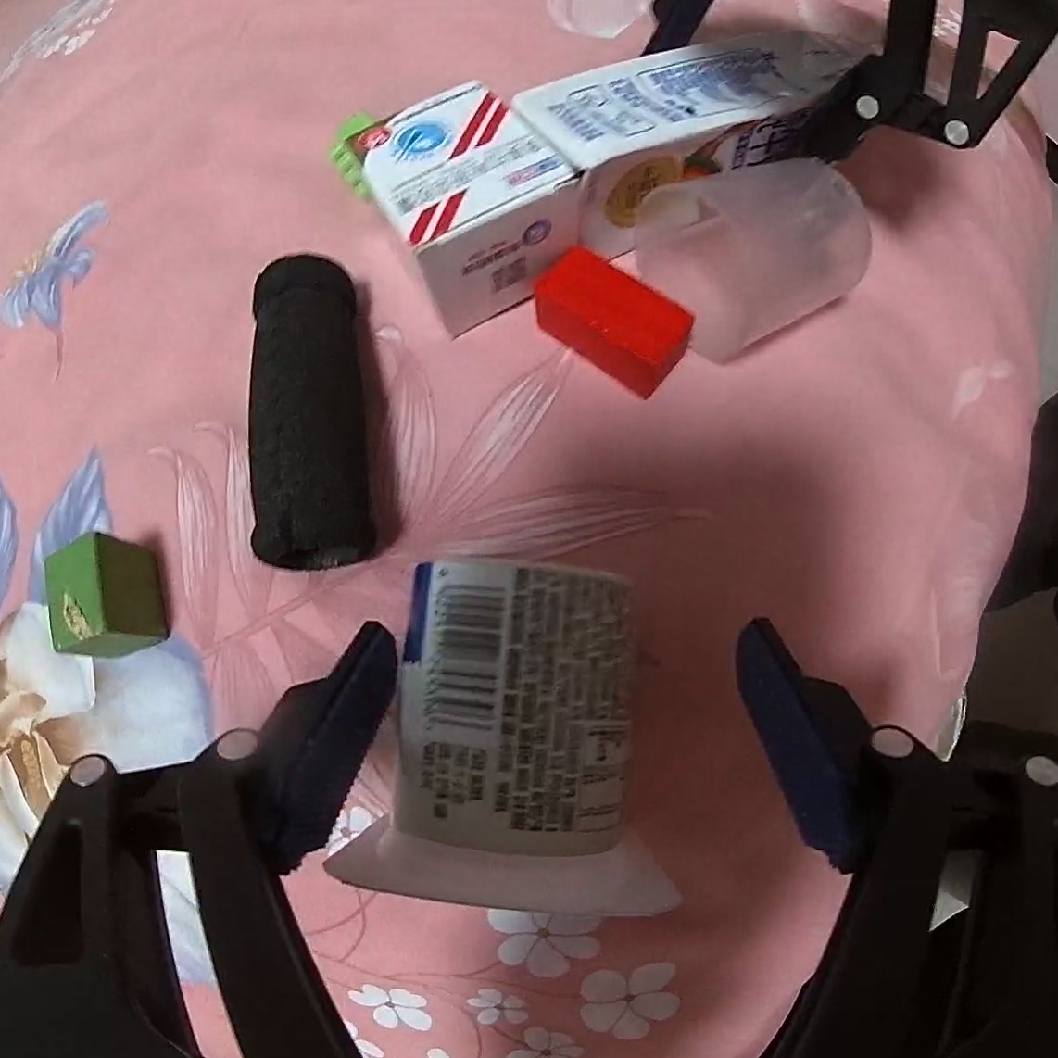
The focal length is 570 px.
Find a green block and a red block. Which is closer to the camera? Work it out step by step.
Green block: pixel (103, 583), depth ≈ 11.5 cm
Red block: pixel (592, 307), depth ≈ 13.9 cm
Compare the depths: 11.5 < 13.9
Closer to the camera: green block
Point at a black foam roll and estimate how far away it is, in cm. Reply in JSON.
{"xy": [309, 441], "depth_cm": 12.4}
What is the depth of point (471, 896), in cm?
7.0
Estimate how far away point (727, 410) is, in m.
0.153
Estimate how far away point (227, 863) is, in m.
0.044
